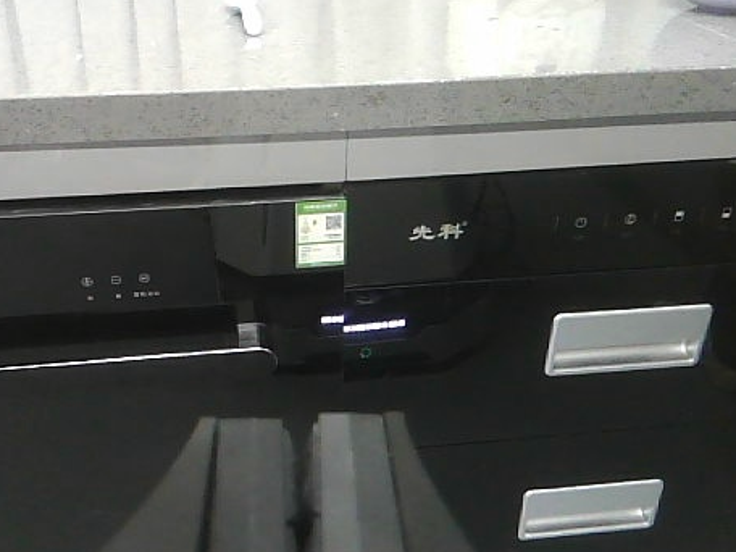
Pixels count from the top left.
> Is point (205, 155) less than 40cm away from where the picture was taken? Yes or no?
No.
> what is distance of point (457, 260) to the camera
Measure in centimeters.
75.2cm.
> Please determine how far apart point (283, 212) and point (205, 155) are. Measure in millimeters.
82mm.
